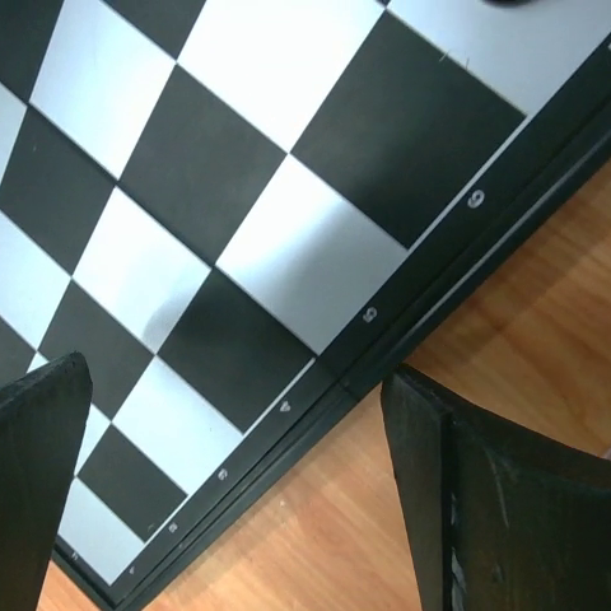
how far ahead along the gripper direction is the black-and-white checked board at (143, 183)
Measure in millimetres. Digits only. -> 42
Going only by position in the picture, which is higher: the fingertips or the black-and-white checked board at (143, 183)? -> the black-and-white checked board at (143, 183)
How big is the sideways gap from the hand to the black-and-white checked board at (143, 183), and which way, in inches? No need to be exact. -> left: 1
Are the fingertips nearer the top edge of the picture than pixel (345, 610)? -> yes
